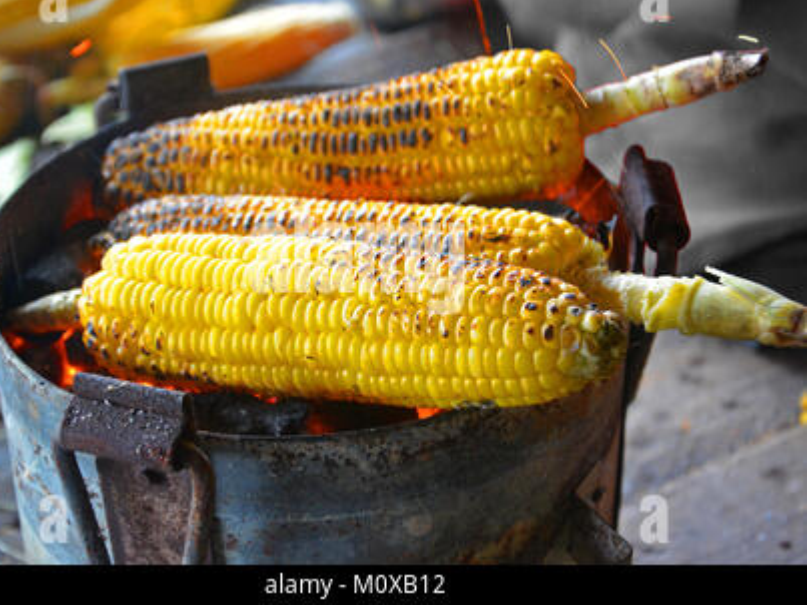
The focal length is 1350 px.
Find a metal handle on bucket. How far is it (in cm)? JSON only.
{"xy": [139, 449], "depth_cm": 42.5}
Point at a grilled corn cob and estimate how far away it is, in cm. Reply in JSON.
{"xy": [411, 135], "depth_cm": 54.6}
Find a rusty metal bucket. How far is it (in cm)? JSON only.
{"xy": [297, 473], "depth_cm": 43.8}
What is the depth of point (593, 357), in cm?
41.6
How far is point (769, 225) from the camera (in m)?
0.802
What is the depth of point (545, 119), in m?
0.533
